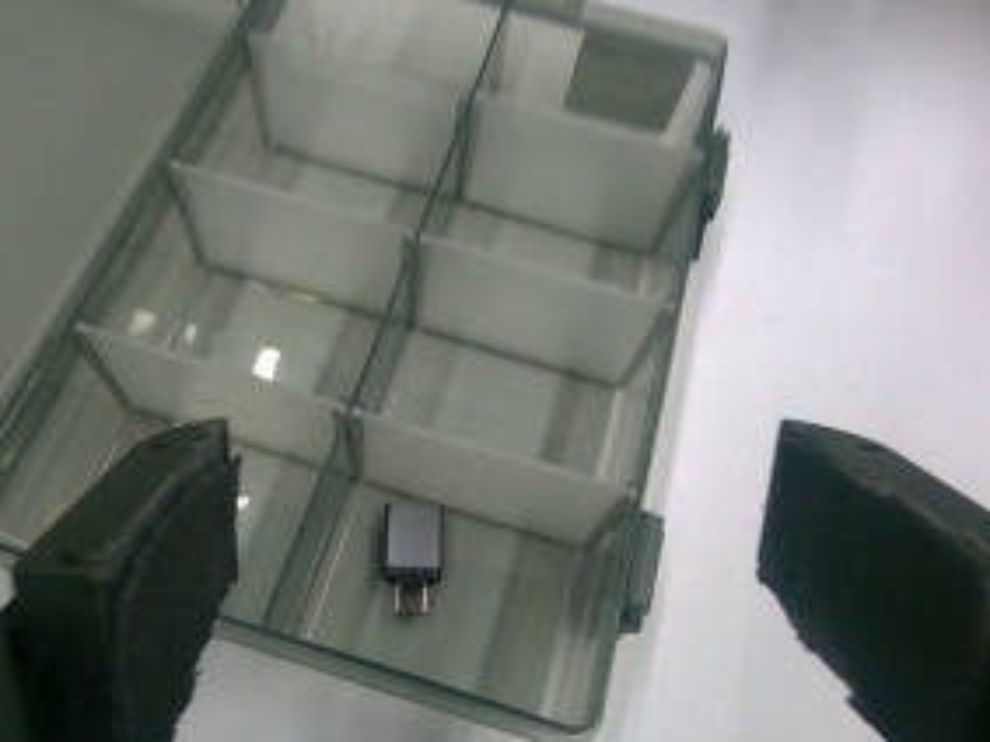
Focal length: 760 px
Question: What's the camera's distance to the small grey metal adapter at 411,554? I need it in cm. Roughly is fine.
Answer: 18 centimeters

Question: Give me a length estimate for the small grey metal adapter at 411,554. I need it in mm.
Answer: 27 millimeters

